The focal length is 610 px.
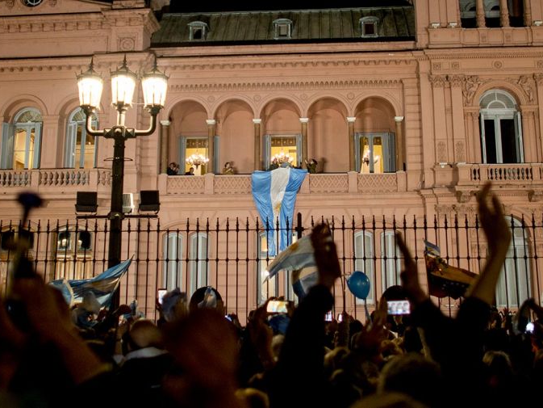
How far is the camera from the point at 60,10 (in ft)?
80.0

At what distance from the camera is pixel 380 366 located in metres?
4.97

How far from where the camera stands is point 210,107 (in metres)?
24.5

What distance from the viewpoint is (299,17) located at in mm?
26524

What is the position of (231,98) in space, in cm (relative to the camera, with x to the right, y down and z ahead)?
(-159, -421, 2466)

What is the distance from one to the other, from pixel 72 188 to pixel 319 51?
10.8 meters

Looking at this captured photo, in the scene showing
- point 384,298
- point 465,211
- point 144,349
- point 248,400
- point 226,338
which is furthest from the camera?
point 465,211

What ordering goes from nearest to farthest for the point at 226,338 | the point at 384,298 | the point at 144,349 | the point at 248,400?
the point at 226,338
the point at 248,400
the point at 144,349
the point at 384,298

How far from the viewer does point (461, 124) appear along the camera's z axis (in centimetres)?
2289

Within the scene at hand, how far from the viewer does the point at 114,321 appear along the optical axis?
30.0ft

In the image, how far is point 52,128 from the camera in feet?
80.4

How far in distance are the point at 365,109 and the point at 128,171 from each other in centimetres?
1008

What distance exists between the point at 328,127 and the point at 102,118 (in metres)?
9.23

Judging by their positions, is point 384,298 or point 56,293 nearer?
point 56,293

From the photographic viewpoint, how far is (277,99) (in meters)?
24.8

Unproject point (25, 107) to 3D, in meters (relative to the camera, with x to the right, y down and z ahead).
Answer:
(-10.02, -3.91, 25.20)

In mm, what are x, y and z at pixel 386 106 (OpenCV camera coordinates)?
(4737, -4035, 25199)

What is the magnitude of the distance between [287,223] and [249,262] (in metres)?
5.78

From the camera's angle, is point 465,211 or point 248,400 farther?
point 465,211

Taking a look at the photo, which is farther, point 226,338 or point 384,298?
point 384,298

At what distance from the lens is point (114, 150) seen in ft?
39.4

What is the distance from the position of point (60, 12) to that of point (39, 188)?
703 centimetres

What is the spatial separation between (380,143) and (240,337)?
18247 mm
